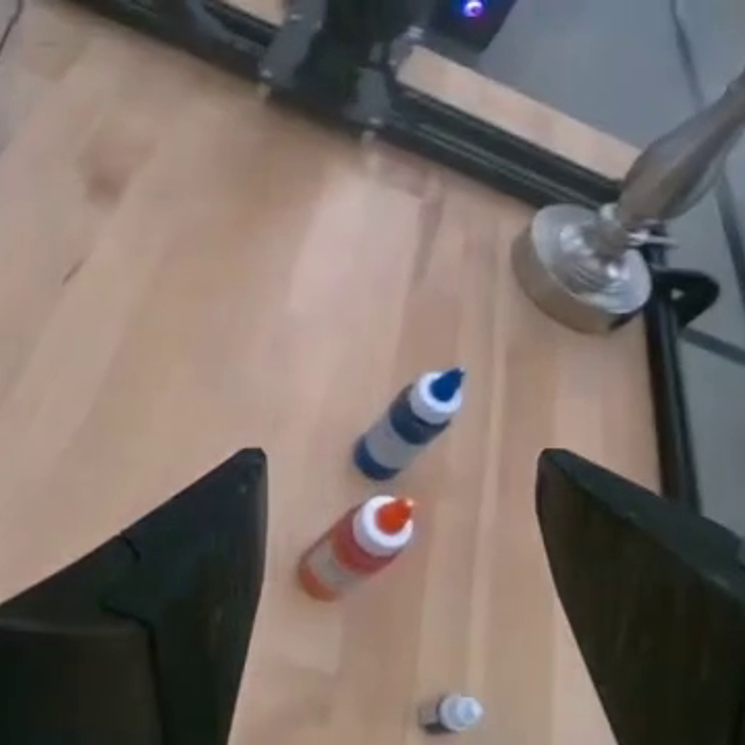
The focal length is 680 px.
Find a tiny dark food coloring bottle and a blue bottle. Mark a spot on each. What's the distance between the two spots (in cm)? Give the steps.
Tiny dark food coloring bottle: pixel (455, 712), depth ~ 35.6 cm
Blue bottle: pixel (426, 403), depth ~ 38.7 cm
Gap across the image ~ 16.3 cm
Depth gap = 38.7 - 35.6 = 3.1 cm
Distance = sqrt(gap across the image**2 + depth gap**2) = sqrt(16.3**2 + 3.1**2) = 16.6 cm
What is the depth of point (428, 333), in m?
0.545
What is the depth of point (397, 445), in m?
0.417
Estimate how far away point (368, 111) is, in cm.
63.0
